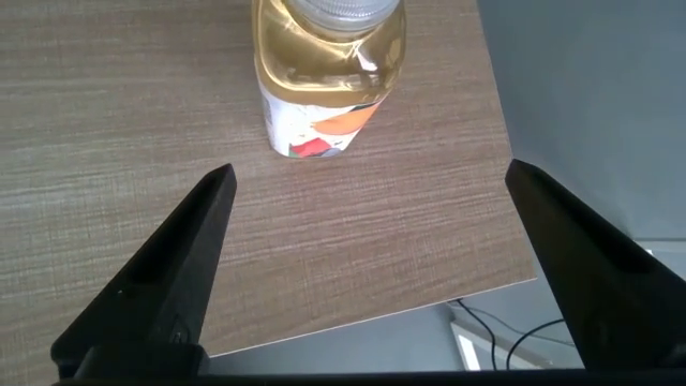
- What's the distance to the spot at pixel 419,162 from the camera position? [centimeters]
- It's 27.7 centimeters away.
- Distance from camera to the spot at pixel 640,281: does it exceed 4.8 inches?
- No.
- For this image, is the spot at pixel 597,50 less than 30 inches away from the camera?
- No.
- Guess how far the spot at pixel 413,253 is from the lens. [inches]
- Maybe 10.5 inches.
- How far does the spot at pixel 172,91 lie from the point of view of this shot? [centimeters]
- Looks like 25.0 centimeters.
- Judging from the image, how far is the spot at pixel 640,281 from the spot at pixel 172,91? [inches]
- I get 10.7 inches.
